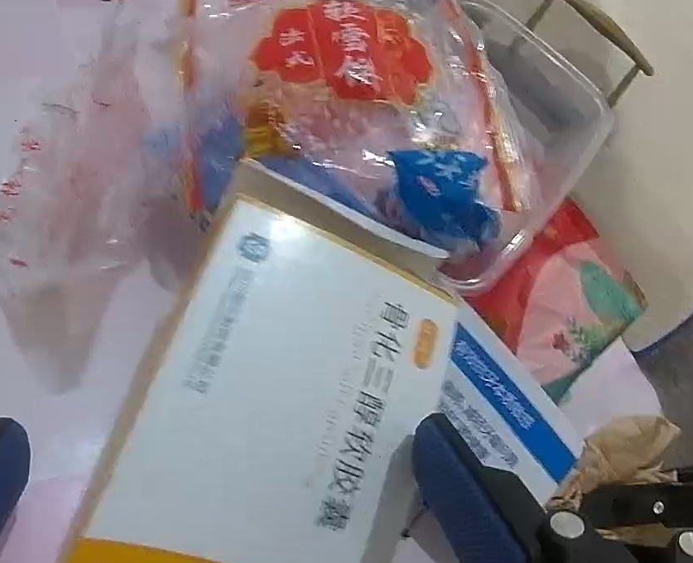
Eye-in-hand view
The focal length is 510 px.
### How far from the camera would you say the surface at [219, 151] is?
16.7 centimetres

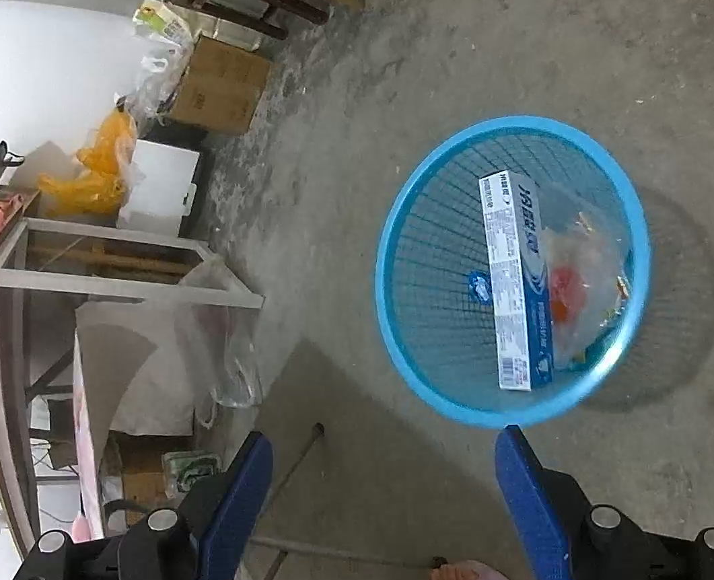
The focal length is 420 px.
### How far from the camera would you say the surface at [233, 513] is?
7.9 centimetres

